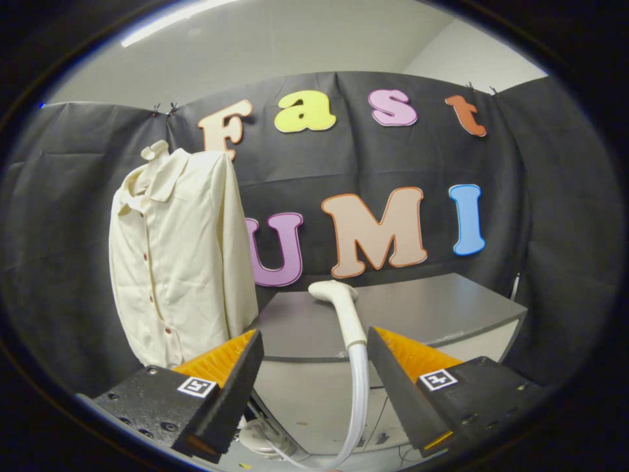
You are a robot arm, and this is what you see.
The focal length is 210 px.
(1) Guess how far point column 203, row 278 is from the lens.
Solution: About 32.5 cm
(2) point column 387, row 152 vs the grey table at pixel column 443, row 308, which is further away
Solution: Point column 387, row 152
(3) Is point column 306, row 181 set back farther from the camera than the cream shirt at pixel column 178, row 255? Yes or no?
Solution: Yes
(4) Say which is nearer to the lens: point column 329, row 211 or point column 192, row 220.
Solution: Point column 192, row 220
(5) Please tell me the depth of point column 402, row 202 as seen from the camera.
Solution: About 67.1 cm
